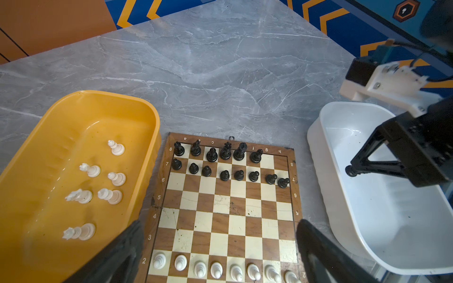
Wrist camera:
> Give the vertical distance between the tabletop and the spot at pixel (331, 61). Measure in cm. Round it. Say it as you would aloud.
zero centimetres
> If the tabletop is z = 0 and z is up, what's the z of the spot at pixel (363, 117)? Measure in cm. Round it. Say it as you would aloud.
four centimetres
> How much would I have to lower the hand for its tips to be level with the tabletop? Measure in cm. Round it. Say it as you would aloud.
seventeen centimetres
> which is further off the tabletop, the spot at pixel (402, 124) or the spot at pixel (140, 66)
the spot at pixel (402, 124)
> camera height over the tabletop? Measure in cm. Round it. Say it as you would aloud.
twenty-eight centimetres
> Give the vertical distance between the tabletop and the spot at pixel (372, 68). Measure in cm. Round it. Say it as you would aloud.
seventeen centimetres
